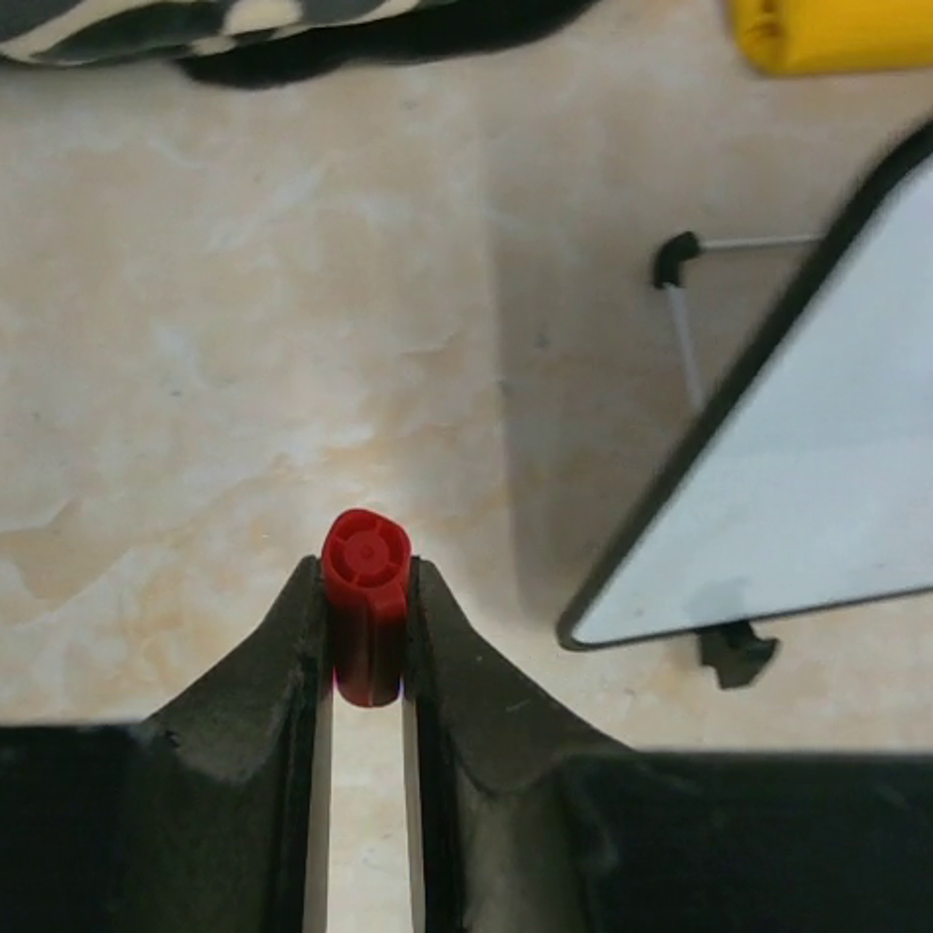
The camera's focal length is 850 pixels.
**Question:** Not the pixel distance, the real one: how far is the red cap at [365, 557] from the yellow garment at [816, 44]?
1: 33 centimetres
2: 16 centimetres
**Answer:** 1

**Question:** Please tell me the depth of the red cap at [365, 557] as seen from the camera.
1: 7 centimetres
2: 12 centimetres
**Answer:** 2

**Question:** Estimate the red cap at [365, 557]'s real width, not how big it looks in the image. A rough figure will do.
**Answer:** 1 centimetre.

